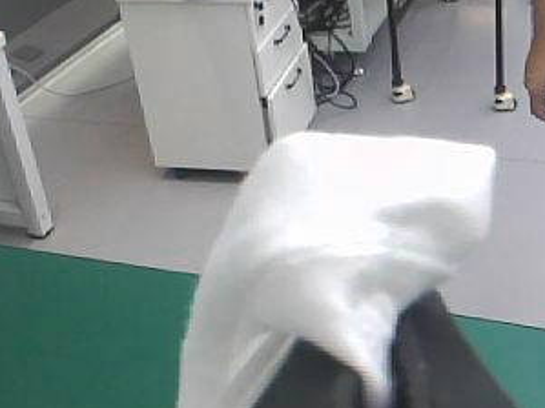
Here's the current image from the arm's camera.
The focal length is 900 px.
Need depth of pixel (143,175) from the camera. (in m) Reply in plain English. Close to 2.81 metres.
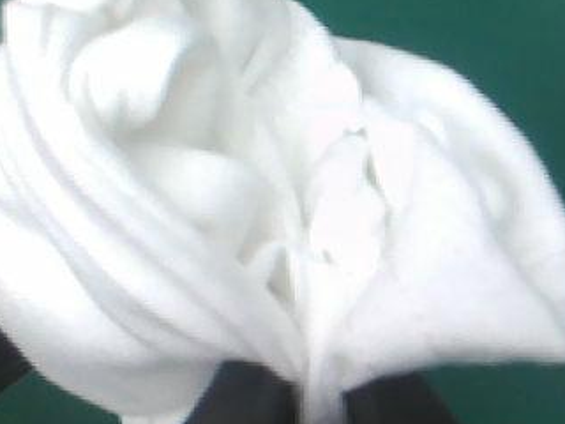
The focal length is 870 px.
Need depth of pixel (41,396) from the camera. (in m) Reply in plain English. Close to 0.34 metres.
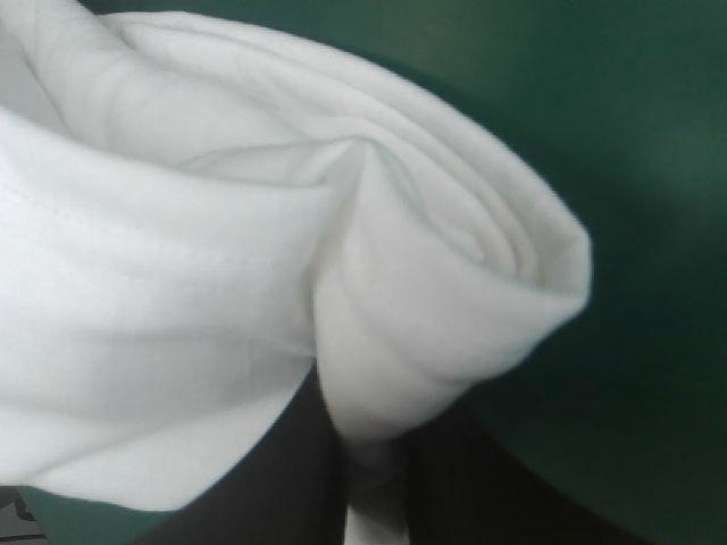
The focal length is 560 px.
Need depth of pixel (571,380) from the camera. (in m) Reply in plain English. Close to 0.11 metres.
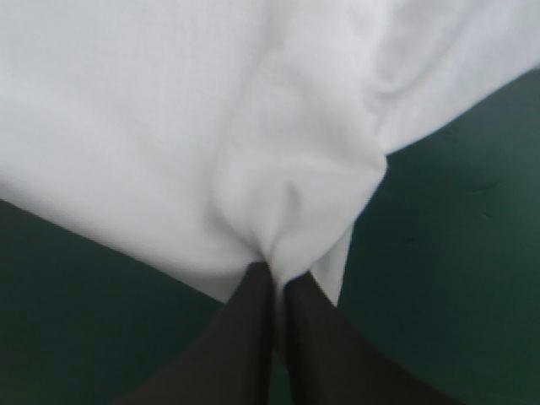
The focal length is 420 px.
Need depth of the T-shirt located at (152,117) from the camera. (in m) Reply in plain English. Close to 0.14 metres.
